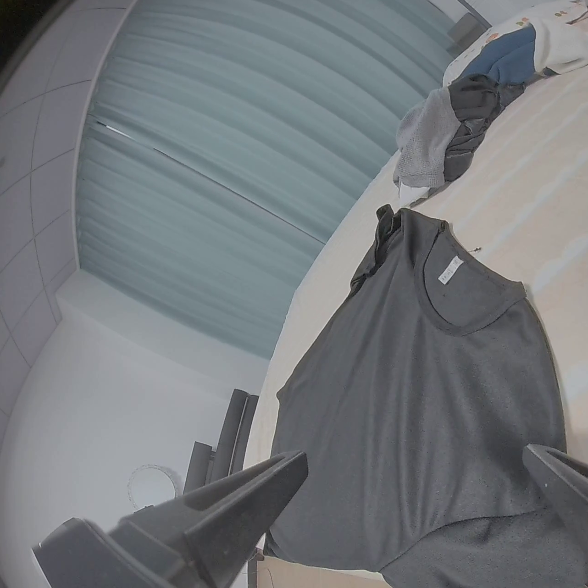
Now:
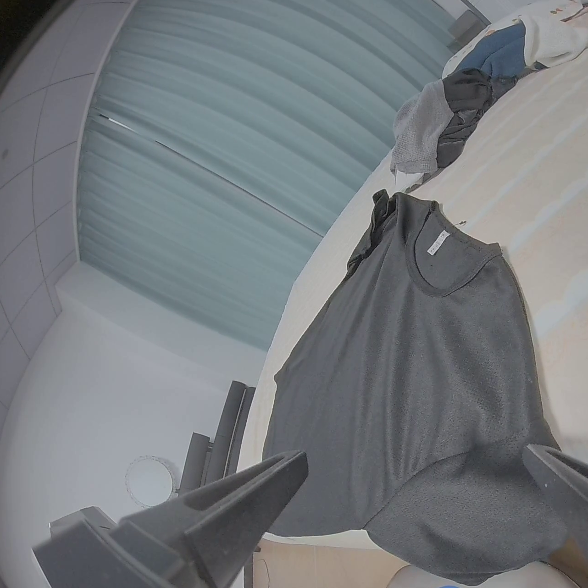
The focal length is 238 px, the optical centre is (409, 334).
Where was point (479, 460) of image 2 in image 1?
[503, 529]
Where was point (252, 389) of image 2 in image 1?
[254, 398]
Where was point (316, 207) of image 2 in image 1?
[316, 214]
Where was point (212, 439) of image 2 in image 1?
[214, 448]
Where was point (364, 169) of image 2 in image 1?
[364, 176]
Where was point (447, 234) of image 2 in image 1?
[460, 261]
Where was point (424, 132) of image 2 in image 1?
[430, 143]
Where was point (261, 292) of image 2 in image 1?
[262, 300]
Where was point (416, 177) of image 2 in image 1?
[422, 191]
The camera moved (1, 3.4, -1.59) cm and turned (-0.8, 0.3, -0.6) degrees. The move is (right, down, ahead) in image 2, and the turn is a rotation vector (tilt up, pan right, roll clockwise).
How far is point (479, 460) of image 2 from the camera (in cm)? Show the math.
In image 1: (503, 529)
Lens distortion: too large to triangulate
Depth by eye ≈ 12.3 cm
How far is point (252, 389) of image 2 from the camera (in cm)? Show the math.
In image 1: (254, 398)
Lens distortion: too large to triangulate
Depth by eye ≈ 216.4 cm
